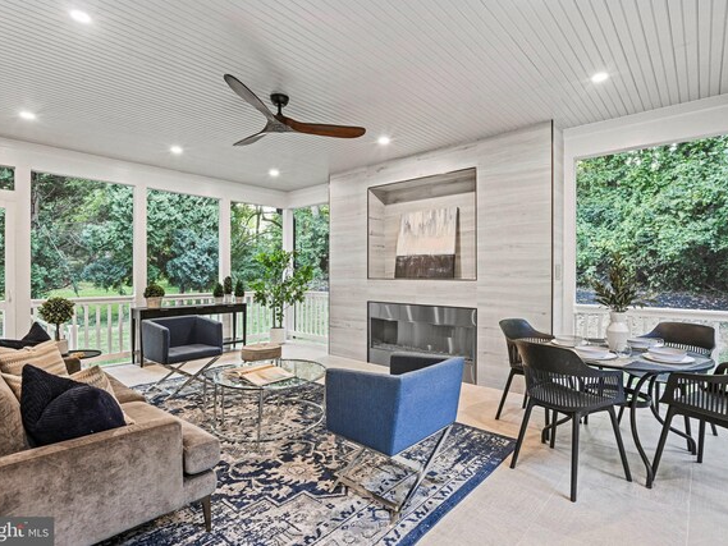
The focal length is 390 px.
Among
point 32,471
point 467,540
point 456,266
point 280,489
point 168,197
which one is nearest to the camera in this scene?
point 32,471

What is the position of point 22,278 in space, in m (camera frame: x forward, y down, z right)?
(4.67, 0.06, -3.95)

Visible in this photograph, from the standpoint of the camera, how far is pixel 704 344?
296 cm

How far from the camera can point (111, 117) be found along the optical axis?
3.89 metres

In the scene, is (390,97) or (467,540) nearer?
(467,540)

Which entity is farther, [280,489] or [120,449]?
[280,489]

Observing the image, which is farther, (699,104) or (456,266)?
(456,266)

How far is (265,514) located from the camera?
206 centimetres

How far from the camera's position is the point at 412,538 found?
6.11 ft

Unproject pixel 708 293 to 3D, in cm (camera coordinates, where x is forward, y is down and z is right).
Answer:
(374, 20, 335)

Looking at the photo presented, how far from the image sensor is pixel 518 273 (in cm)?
409

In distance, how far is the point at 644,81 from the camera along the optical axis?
309cm

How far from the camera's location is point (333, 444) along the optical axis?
2886 millimetres

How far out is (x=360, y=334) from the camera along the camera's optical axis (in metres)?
5.60

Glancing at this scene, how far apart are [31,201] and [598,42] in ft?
20.2

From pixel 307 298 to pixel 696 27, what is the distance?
5991 mm

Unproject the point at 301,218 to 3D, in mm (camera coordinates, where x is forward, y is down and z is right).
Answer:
(7490, -1042, -1177)

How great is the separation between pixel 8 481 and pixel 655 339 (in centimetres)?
402

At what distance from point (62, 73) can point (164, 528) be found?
3.24 m

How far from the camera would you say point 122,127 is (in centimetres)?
417

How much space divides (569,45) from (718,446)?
3.03 metres

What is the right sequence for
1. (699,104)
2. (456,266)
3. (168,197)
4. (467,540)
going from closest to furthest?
(467,540), (699,104), (456,266), (168,197)

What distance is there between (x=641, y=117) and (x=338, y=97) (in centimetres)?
289
